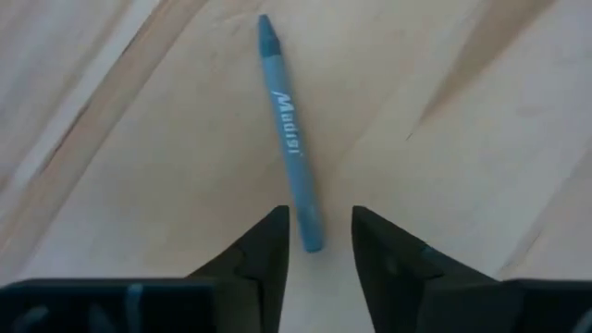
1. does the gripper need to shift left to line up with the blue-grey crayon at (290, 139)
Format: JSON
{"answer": true}
